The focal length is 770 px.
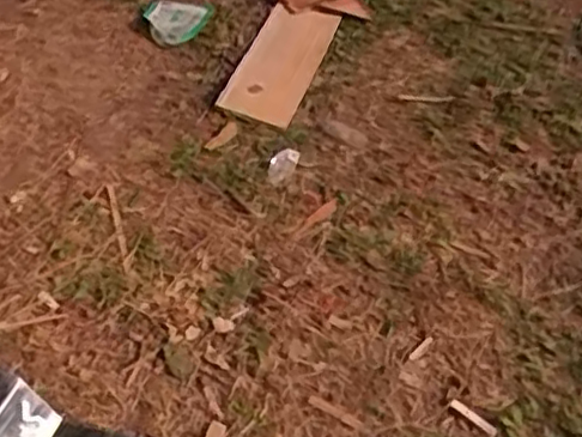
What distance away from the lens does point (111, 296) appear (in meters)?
0.81

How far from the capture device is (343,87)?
105.9 centimetres

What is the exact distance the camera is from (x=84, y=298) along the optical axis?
802mm

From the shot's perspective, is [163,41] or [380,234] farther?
[163,41]

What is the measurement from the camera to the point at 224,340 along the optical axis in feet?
2.59

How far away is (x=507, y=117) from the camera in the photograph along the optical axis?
1030 mm

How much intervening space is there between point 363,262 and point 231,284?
0.498 ft

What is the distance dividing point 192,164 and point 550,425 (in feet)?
1.63

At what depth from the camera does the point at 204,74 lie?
105.7 centimetres

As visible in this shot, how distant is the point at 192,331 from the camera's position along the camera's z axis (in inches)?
31.21

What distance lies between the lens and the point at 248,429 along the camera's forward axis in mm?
724

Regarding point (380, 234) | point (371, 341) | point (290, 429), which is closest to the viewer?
point (290, 429)

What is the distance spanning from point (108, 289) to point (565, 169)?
581 millimetres

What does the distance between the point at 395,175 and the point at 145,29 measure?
0.44 meters

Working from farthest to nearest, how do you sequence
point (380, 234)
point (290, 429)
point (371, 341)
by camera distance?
1. point (380, 234)
2. point (371, 341)
3. point (290, 429)

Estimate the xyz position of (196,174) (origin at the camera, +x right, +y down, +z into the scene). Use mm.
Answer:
(-114, -54, 927)

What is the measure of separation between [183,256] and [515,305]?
0.37 m

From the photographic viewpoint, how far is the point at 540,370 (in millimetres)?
774

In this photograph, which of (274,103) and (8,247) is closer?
(8,247)

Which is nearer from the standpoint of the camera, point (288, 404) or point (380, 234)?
point (288, 404)

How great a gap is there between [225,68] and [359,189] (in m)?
0.27

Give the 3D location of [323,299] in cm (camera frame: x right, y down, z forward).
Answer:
(3.6, 8.8, 83.1)

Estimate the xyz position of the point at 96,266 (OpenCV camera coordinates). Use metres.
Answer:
(-0.213, 0.052, 0.837)
